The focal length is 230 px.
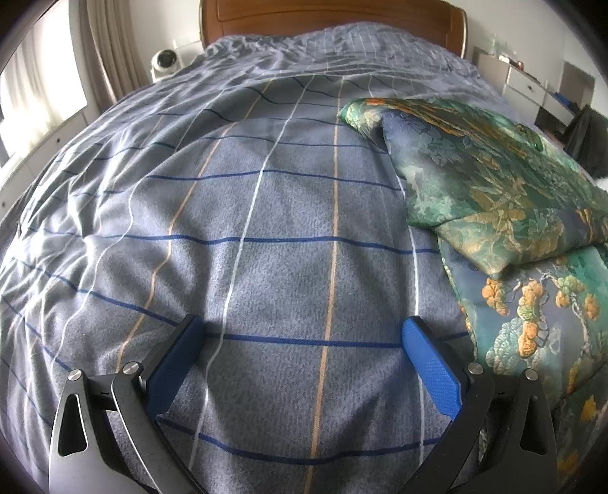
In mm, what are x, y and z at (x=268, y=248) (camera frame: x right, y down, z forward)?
(-17, -2, 116)

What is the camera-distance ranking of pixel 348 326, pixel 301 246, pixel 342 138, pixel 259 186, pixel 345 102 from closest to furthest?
pixel 348 326, pixel 301 246, pixel 259 186, pixel 342 138, pixel 345 102

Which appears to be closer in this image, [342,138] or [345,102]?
[342,138]

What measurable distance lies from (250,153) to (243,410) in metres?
0.160

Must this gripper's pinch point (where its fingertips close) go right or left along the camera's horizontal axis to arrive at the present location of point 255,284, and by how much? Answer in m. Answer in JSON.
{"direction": "left", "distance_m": 0.021}

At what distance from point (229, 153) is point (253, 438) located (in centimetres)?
17.6

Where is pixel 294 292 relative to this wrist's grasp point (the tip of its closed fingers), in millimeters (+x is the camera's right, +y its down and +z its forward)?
(-4, -18, -29)

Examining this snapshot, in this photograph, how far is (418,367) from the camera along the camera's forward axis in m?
0.079

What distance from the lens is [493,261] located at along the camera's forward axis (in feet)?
0.285

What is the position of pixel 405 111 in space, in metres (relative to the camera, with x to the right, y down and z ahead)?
(0.073, -0.101, 0.136)

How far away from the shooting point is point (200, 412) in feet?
0.234

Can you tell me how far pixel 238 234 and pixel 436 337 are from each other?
0.353 feet

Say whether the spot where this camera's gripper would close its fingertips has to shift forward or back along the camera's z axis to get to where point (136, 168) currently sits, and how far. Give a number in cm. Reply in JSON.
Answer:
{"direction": "forward", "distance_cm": 2.5}

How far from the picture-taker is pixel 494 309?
79mm

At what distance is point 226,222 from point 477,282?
0.137 m

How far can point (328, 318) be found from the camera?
93mm

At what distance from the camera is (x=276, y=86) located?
0.237 m

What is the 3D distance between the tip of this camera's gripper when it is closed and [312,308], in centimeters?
3.6

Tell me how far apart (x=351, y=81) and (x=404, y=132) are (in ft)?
0.833

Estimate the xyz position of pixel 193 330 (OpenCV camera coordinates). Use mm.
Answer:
(-45, 32, 86)

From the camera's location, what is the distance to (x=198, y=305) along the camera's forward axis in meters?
0.097

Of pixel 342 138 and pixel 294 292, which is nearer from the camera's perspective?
pixel 294 292

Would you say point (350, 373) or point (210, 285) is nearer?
point (350, 373)

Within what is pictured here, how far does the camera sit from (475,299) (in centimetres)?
8.9

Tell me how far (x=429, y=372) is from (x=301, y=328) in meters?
0.055

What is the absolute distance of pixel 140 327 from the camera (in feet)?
0.284

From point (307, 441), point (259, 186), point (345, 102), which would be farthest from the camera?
point (345, 102)
